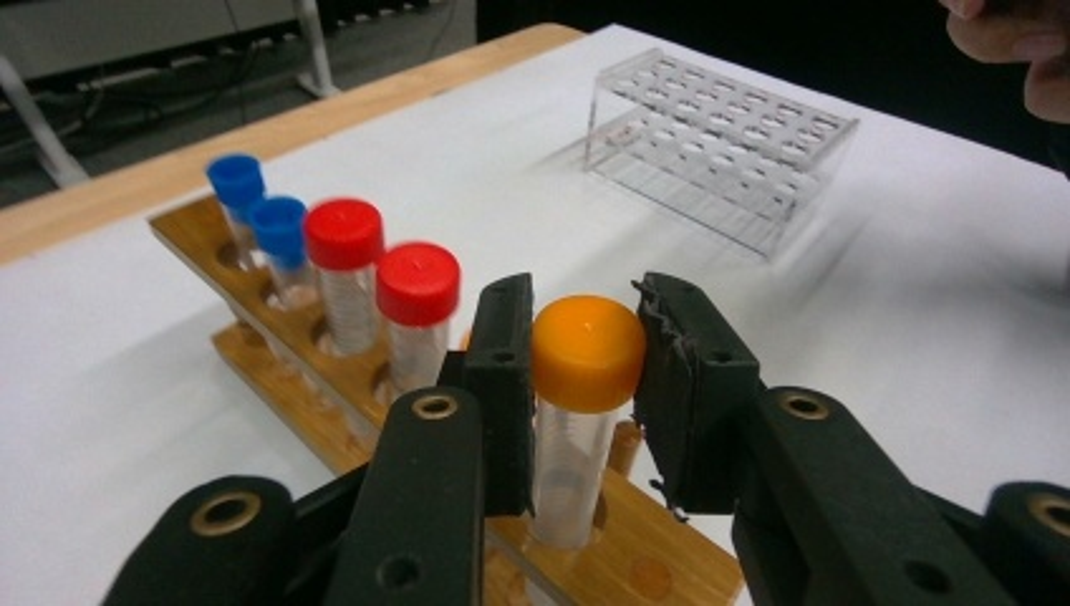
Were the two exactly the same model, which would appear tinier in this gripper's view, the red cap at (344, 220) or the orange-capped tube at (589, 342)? the red cap
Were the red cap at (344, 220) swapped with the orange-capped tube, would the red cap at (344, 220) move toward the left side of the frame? no
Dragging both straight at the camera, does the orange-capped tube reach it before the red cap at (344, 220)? yes
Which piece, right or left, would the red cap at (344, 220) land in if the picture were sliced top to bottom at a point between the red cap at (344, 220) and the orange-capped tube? left
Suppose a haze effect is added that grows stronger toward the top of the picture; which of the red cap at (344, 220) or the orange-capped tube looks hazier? the red cap
